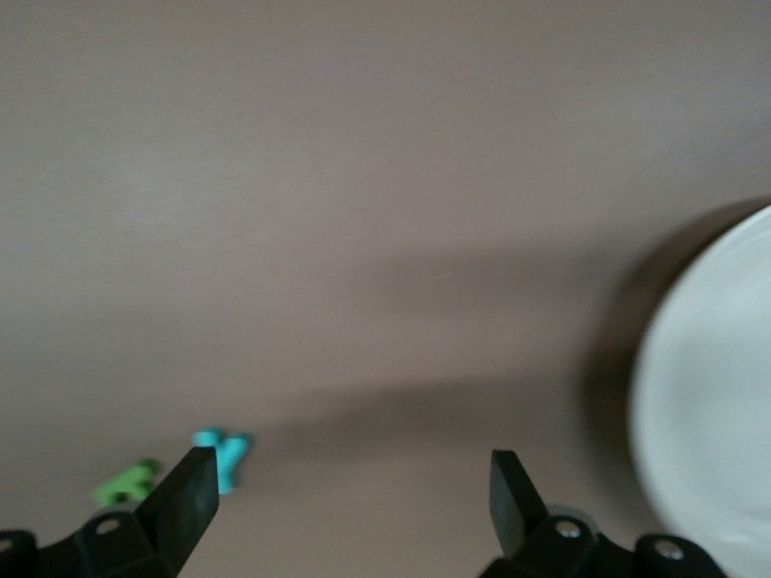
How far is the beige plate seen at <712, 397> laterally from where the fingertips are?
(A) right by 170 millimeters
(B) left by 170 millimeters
(A) right by 170 millimeters
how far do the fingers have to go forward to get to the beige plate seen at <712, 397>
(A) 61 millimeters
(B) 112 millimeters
(A) 61 millimeters
